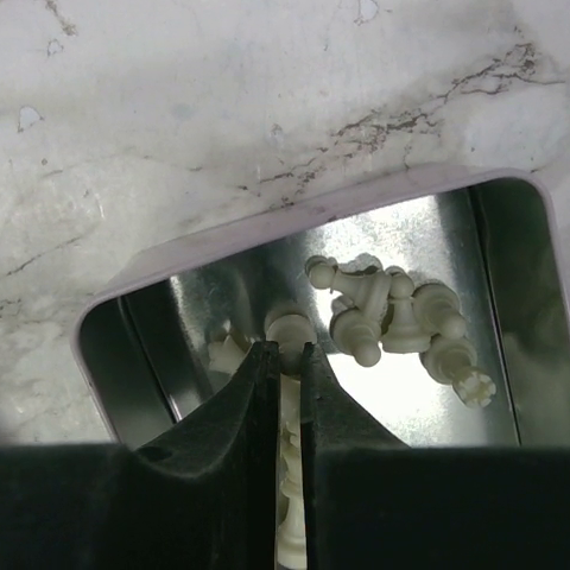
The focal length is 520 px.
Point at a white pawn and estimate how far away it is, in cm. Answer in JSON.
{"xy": [435, 299], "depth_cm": 16.4}
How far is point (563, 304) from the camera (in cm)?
12.4
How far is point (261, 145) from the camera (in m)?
0.156
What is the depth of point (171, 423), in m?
0.176
